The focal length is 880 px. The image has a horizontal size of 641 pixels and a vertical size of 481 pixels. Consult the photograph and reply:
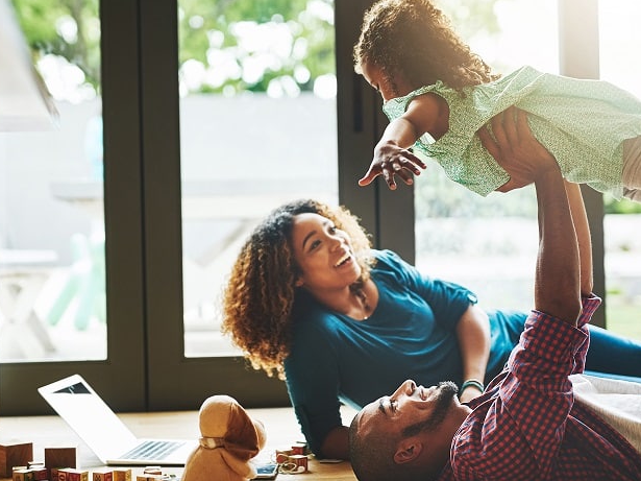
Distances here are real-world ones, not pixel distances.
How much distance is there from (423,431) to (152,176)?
5.63 ft

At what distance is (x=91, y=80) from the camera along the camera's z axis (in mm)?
3123

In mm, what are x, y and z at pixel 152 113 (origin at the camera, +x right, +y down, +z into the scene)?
(-585, -444, 3099)

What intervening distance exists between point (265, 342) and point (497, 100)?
0.95 m

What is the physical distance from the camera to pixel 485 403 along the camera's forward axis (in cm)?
167

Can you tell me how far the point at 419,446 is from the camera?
171cm

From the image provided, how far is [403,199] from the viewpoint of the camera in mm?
3142

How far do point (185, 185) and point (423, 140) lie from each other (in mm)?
1374

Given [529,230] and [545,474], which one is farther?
[529,230]

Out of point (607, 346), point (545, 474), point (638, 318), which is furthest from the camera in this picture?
point (638, 318)

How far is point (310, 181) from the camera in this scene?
3.22 m

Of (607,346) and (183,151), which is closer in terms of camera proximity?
(607,346)

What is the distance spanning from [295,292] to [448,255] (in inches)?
40.0

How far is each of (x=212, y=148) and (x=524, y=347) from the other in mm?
1873

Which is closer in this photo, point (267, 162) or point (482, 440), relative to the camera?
point (482, 440)

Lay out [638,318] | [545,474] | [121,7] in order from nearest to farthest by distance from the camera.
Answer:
[545,474] < [121,7] < [638,318]

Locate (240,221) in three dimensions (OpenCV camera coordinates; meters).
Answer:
(-0.29, -0.07, 3.19)

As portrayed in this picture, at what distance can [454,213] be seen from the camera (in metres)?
3.21

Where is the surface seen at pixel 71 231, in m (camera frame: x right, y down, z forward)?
(-0.88, -0.03, 3.14)

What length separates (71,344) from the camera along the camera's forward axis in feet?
10.3

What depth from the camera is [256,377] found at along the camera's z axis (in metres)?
3.12

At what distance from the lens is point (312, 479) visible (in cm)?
202

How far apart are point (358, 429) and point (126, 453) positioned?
0.82 m
